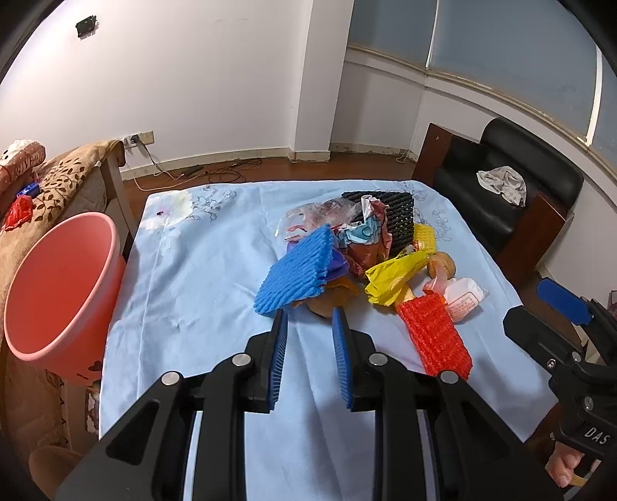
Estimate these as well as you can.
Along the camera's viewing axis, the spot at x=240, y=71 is 112 centimetres out.
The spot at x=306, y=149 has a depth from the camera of 159 centimetres.
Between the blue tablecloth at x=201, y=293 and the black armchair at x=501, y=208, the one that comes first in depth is the blue tablecloth.
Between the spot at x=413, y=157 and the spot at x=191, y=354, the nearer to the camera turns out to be the spot at x=191, y=354.
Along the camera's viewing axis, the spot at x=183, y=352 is 17 centimetres out.
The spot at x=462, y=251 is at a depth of 32 centimetres.
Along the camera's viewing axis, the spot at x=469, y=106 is 131 centimetres out.
